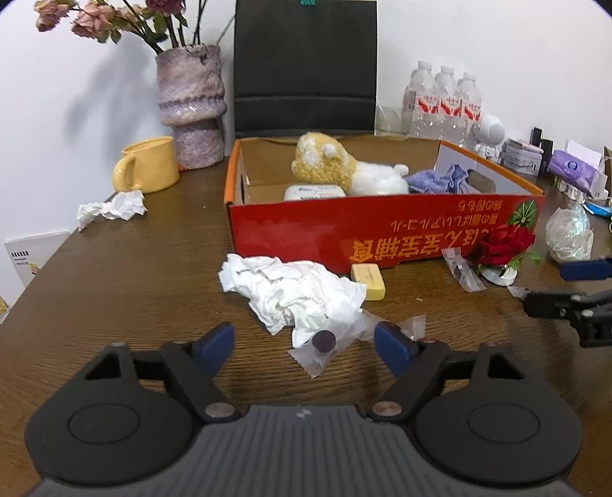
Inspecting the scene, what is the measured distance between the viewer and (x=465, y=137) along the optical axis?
22.30 inches

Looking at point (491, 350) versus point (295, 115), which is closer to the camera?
point (491, 350)

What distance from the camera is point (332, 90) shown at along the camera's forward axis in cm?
43.9

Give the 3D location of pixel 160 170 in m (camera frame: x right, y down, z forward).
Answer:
(-0.231, -0.138, 0.403)

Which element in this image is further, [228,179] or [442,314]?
[228,179]

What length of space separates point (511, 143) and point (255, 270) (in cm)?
78.2

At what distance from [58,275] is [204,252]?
183 mm

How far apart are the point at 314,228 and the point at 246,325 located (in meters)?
0.082

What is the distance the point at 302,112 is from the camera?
18.05 inches

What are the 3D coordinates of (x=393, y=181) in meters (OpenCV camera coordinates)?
(0.097, -0.081, 0.292)

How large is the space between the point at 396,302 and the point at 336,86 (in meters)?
0.405

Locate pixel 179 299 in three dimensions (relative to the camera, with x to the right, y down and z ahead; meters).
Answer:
(-0.098, 0.034, 0.209)

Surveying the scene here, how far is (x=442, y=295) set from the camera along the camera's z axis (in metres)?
0.209

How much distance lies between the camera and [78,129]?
49.6 cm

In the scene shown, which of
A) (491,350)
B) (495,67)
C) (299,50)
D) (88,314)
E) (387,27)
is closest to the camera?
(491,350)

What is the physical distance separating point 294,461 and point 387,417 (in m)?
0.025

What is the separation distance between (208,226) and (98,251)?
13.9cm

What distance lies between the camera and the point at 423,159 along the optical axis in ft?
1.386

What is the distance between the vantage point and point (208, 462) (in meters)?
0.041

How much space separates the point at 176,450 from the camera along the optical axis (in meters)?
0.043

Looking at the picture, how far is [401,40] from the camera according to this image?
47.1cm

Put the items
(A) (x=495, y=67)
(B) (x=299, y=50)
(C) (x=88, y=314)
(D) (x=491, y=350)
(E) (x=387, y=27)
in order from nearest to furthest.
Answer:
(D) (x=491, y=350) → (C) (x=88, y=314) → (B) (x=299, y=50) → (E) (x=387, y=27) → (A) (x=495, y=67)

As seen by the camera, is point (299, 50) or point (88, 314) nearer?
point (88, 314)
